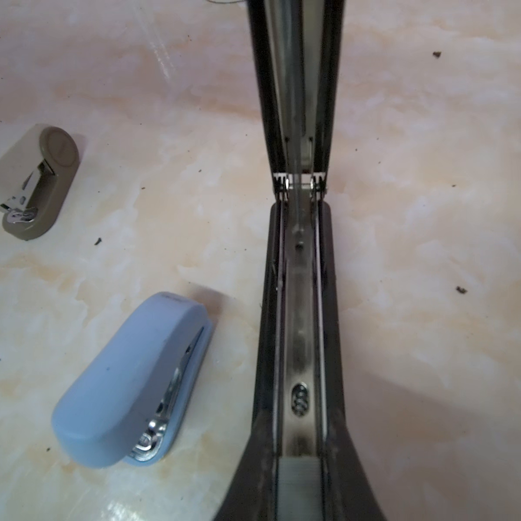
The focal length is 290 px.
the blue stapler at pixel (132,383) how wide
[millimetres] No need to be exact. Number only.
42

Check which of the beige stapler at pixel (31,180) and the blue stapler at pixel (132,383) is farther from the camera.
beige stapler

